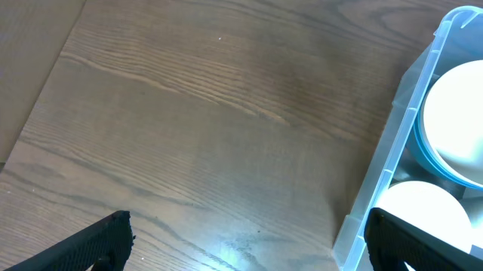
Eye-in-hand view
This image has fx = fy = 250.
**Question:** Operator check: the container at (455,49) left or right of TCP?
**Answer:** right

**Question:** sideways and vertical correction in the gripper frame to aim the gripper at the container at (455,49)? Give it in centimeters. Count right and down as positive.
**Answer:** (31.3, -3.0)

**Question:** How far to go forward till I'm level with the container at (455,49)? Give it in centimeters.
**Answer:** 30.8

